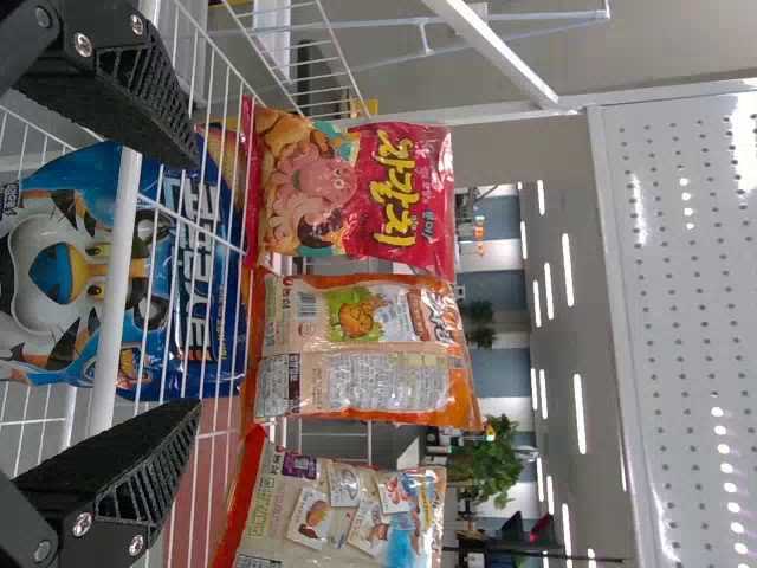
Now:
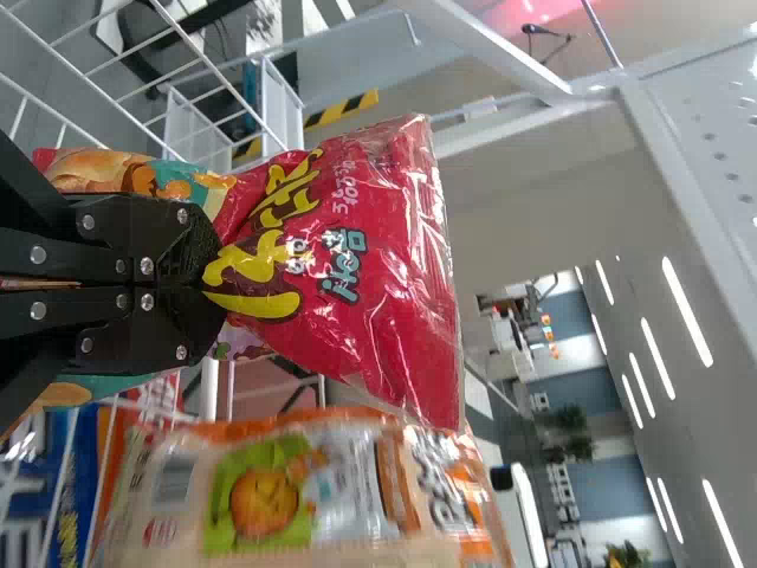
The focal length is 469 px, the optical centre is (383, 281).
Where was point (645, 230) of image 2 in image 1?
[587, 162]
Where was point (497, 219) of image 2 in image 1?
[464, 127]
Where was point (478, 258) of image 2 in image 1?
hidden
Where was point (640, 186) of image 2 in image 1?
hidden
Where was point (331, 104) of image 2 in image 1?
out of view
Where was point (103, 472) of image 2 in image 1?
[239, 296]
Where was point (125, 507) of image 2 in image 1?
[282, 314]
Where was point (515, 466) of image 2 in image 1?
hidden
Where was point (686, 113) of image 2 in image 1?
[618, 137]
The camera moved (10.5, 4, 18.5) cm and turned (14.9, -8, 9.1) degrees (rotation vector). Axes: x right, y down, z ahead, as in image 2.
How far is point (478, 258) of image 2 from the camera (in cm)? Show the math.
Same point in image 1: hidden, so can't triangulate
Depth by eye ≈ 188.8 cm
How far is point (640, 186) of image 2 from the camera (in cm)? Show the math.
Same point in image 1: hidden, so can't triangulate
Depth by eye ≈ 157.8 cm
